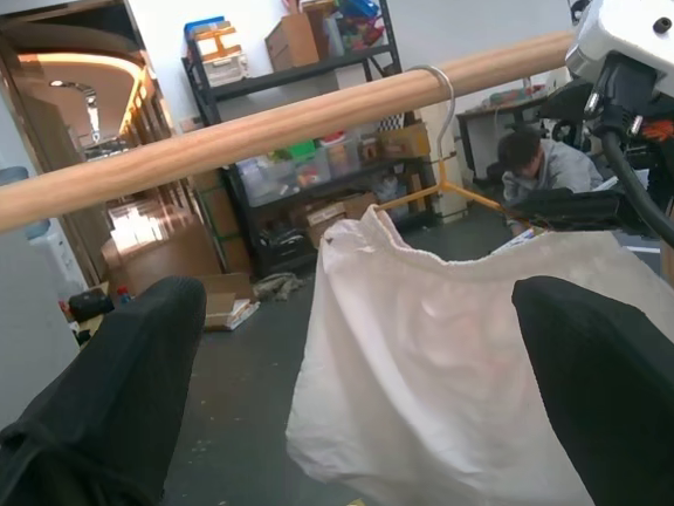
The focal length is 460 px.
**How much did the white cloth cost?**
I can't tell what the white cloth cost from a photo.

**point (x=87, y=371) further than 3 centimetres from cam
(yes/no)**
yes

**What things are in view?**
In view are a wooden rod, a hanger with white cloth, two dark gripper fingers, a black shelving unit with boxes and bins, cardboard boxes, and a person in the background.

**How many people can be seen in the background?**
One

